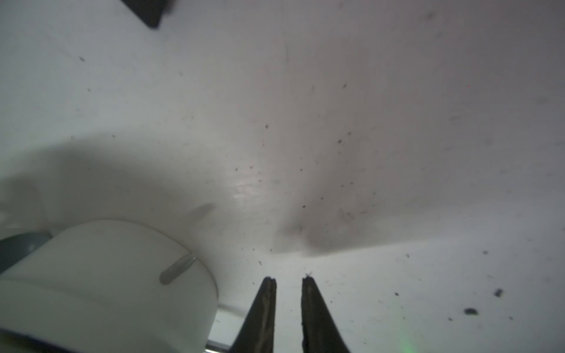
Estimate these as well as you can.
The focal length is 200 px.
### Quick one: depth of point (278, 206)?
9.3 cm.

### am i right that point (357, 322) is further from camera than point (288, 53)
Yep.

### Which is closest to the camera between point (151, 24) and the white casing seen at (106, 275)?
Point (151, 24).

